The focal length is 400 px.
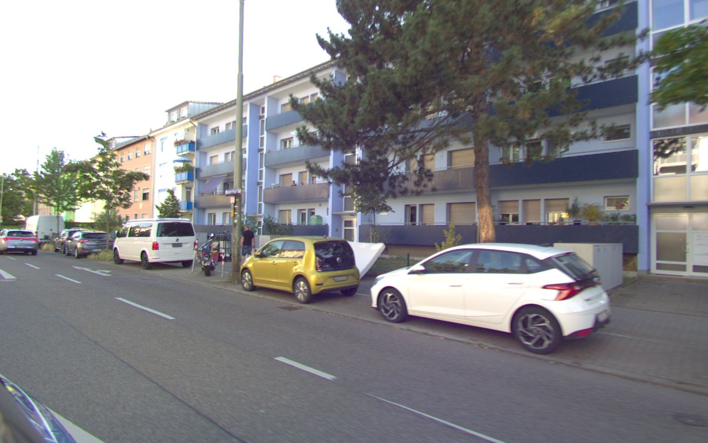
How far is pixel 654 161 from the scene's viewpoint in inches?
595

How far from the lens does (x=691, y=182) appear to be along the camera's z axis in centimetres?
1441

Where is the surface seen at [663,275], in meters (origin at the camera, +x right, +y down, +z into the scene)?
(11.56, 1.94, 14.83)

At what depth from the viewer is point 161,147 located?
149 feet

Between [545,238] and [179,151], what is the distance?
116ft

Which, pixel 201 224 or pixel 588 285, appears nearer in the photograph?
pixel 588 285

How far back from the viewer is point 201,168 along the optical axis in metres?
39.6

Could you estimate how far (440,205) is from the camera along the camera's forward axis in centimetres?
2134

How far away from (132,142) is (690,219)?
62.5m

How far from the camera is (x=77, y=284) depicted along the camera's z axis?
11167 millimetres

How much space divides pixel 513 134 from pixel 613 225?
940cm

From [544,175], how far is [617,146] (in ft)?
9.53

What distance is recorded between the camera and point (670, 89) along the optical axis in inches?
177

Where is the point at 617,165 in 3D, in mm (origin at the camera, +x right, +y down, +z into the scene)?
(9972, -2067, 14942)

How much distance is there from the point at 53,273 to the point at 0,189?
56.8 m

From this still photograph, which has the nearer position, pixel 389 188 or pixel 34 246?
pixel 389 188

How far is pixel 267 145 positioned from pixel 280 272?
76.2 ft

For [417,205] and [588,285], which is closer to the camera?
[588,285]

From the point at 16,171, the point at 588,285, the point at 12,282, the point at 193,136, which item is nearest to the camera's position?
the point at 588,285

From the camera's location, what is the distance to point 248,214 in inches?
1287

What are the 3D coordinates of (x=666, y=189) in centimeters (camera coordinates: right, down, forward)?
(1178, -119, 1492)

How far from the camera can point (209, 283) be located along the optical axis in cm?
1257

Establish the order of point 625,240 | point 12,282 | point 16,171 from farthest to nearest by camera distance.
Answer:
point 16,171 → point 625,240 → point 12,282
